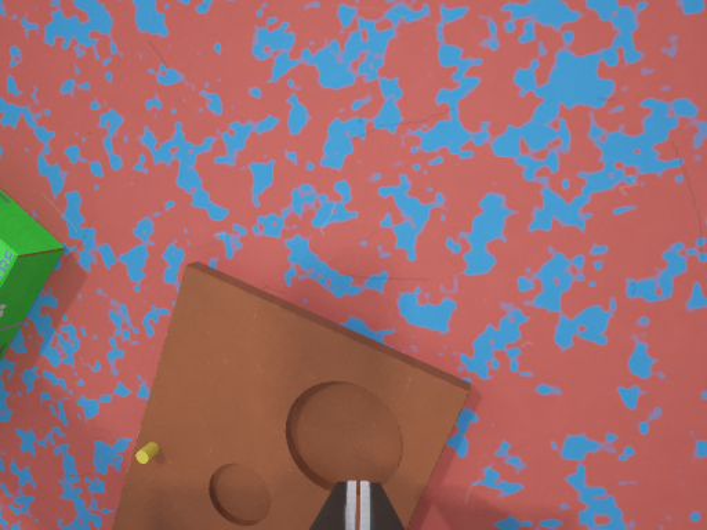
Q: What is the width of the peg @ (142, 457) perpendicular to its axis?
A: 5 mm
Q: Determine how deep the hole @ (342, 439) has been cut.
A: 5 mm
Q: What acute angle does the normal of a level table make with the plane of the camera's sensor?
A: 73°
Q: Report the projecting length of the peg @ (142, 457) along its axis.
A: 7 mm
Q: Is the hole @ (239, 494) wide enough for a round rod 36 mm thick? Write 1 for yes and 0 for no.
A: 0
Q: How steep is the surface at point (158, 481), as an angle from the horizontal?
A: 0°
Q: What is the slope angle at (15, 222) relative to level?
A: 90°
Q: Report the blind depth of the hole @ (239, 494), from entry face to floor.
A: 3 mm
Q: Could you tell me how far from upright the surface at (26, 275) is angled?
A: 0°
